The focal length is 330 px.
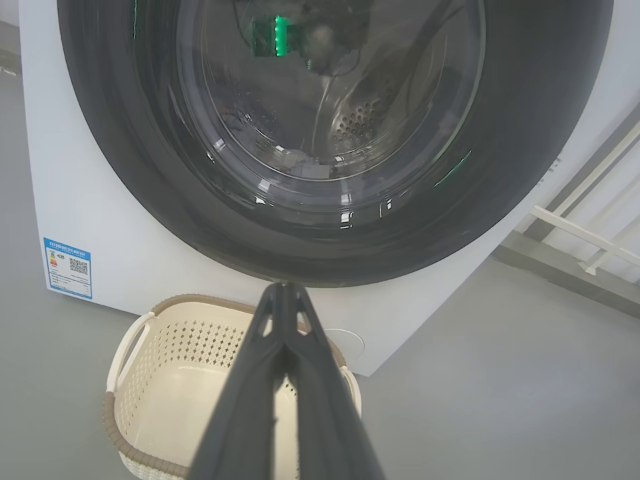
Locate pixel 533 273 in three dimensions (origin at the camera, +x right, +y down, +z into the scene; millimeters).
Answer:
(983, 157, 1542)

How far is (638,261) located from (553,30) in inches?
72.08

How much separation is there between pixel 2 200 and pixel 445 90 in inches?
31.98

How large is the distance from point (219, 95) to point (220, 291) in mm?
279

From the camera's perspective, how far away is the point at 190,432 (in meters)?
0.445

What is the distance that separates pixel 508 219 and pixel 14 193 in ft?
2.934

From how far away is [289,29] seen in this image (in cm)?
32.0

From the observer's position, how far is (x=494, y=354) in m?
0.923

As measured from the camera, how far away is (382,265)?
1.402 ft

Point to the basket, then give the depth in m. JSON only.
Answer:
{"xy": [181, 347], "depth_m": 0.501}

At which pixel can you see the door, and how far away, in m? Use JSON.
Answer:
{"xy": [134, 166], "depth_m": 0.345}

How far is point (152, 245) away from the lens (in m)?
0.439

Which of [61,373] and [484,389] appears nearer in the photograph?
[61,373]

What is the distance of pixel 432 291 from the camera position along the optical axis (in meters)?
0.504

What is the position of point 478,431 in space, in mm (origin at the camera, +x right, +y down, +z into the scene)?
(334, 403, 679)

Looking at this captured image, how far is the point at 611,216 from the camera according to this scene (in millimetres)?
1518

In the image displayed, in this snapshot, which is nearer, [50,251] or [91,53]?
[91,53]

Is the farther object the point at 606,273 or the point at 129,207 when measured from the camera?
the point at 606,273

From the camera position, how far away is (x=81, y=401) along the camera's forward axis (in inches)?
15.90
